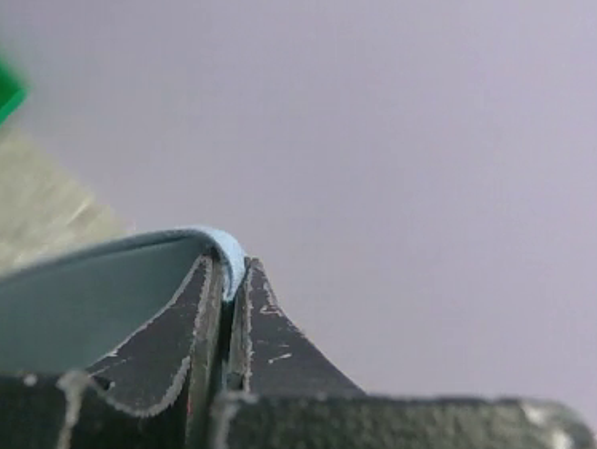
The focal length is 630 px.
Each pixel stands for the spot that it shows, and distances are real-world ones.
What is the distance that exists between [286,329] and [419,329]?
0.837m

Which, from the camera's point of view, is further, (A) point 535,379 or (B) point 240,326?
(A) point 535,379

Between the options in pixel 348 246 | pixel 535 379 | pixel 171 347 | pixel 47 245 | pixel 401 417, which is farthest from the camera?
pixel 535 379

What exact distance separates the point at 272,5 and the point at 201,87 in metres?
0.126

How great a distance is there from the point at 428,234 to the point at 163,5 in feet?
1.367

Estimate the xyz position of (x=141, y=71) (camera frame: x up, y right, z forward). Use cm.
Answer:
(17.2, -17.7, 68.5)

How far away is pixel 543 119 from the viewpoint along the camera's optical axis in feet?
2.220

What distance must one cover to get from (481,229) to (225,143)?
32.9 centimetres

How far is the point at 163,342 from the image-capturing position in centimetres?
9.1

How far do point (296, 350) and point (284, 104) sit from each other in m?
0.624

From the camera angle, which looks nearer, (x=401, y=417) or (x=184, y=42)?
(x=401, y=417)

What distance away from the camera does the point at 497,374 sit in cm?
94.9

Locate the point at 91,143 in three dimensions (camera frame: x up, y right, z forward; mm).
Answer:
(101, -256, 755)

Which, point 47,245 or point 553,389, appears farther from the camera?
point 553,389

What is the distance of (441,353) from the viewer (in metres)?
0.934

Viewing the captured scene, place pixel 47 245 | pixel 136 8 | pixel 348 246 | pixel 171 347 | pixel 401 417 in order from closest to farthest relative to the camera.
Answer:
1. pixel 401 417
2. pixel 171 347
3. pixel 136 8
4. pixel 47 245
5. pixel 348 246

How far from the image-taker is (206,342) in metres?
0.095

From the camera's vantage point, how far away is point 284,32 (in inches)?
25.28

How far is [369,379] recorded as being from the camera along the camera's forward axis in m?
0.992

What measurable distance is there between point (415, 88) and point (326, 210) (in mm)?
194

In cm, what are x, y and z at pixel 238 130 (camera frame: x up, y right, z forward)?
(11.0, -7.0, 72.3)

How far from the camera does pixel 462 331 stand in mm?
899

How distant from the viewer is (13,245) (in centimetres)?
67.5
